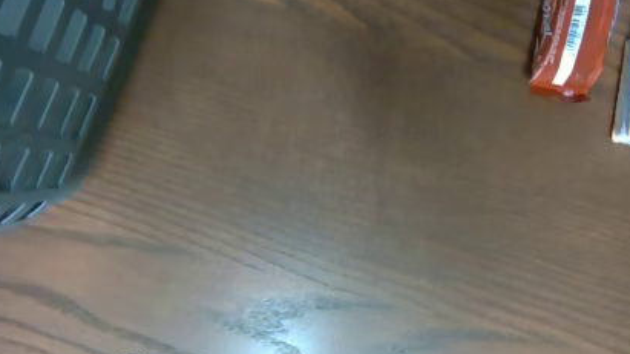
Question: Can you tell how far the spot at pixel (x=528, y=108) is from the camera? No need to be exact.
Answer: about 34cm

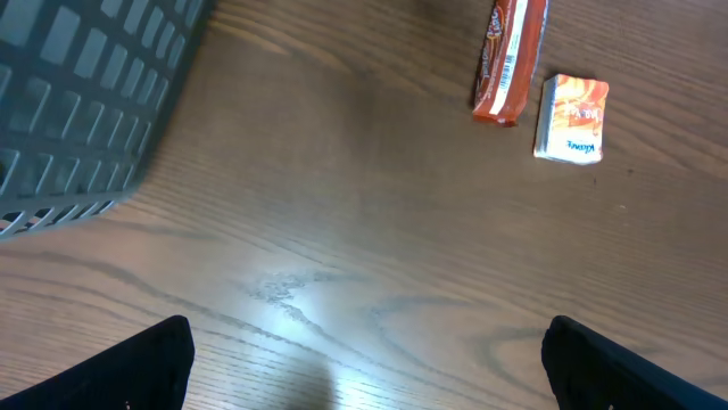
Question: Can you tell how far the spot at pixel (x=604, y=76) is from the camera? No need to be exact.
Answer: about 37cm

